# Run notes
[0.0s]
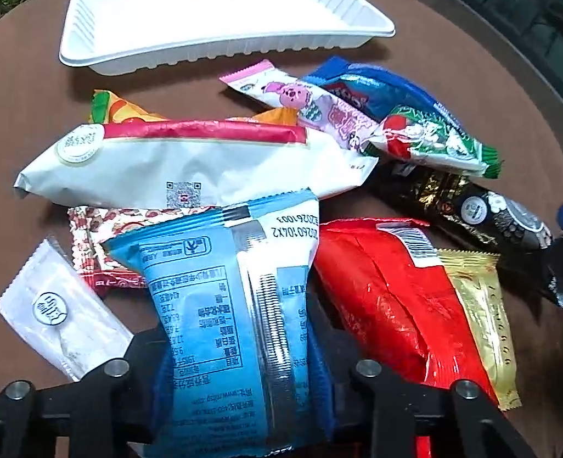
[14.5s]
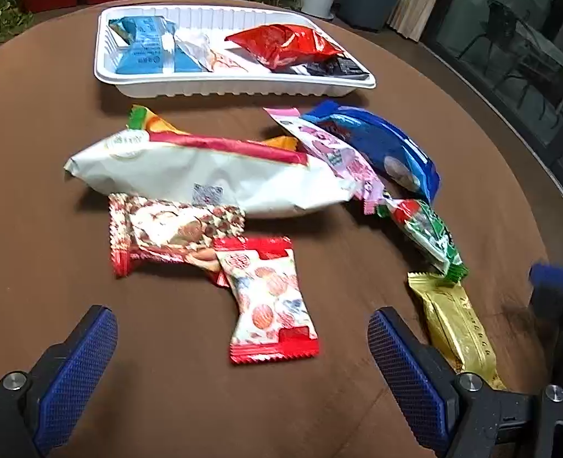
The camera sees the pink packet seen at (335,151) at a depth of 259 mm.
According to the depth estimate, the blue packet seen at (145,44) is 276 mm from the camera.
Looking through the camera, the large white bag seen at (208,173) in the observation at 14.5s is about 196 mm away.
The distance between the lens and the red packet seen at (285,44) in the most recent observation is 339 mm.
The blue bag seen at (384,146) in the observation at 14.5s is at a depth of 280 mm.
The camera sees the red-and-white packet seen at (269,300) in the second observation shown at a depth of 180 mm.
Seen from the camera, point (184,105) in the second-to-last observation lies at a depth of 255 mm.
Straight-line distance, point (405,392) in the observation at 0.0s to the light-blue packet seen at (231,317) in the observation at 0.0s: 53 mm.
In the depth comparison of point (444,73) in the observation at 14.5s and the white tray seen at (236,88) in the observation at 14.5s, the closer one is the white tray seen at (236,88) in the observation at 14.5s.
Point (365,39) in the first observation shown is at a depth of 310 mm.
